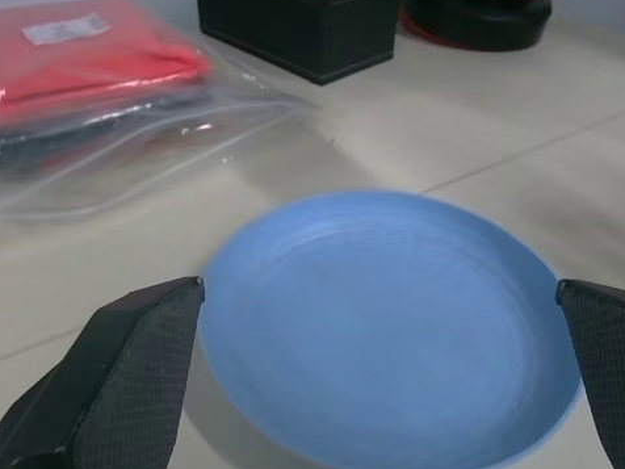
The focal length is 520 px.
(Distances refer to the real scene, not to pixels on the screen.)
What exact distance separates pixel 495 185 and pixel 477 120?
0.116m

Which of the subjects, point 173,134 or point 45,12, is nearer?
point 173,134

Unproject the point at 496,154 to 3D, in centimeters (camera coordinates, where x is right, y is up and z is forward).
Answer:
(15.3, 6.7, 42.6)

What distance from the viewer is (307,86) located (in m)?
0.520

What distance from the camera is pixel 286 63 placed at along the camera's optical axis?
54.0 cm

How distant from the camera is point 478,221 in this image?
1.032 ft

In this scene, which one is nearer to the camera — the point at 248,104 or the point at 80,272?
the point at 80,272

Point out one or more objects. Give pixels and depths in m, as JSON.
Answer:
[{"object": "plate", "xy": [387, 329], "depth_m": 0.266}]

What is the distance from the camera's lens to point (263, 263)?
0.296m

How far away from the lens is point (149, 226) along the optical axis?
0.331 metres

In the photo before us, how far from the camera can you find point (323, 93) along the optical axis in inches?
19.98

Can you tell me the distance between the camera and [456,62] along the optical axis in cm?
58.8

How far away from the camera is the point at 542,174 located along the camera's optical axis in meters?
0.403

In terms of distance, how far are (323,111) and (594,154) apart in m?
0.238

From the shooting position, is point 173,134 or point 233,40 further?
point 233,40

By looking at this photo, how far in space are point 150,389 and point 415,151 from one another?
37.7 centimetres

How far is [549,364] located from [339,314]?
4.19 inches

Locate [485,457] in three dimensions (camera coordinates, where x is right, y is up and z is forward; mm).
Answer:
(70, -90, 202)
